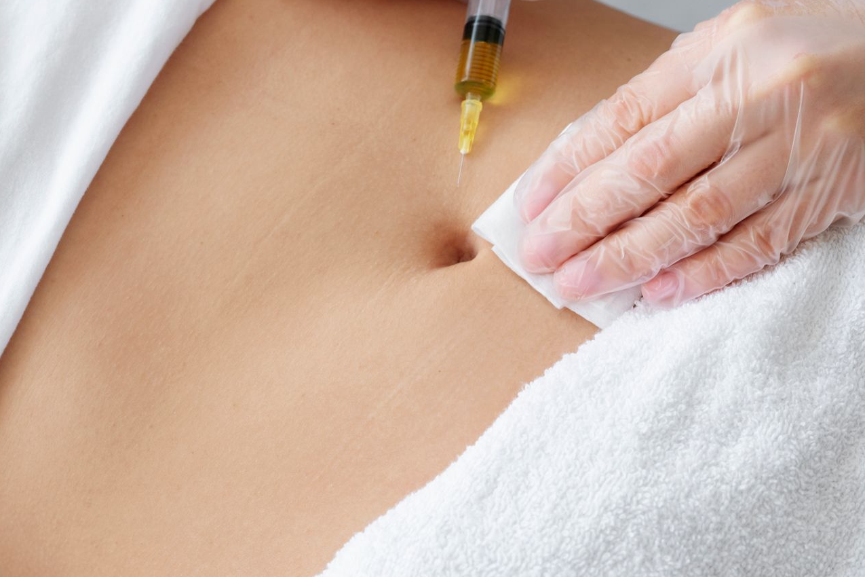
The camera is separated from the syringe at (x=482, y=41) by 42 centimetres.
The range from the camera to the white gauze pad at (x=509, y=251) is 39 centimetres.
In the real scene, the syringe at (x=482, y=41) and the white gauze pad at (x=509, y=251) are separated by 8 centimetres, point to point.
